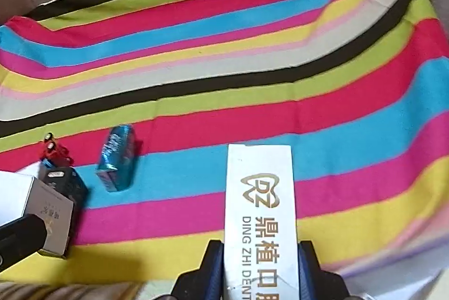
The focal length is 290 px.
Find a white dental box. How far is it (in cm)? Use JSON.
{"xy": [260, 228], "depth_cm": 11.5}
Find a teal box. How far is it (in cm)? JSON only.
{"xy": [117, 157], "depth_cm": 26.3}
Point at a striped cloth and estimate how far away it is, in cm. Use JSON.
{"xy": [210, 76], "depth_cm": 41.5}
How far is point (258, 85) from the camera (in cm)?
39.2
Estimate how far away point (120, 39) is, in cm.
54.0
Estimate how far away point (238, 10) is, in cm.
55.1
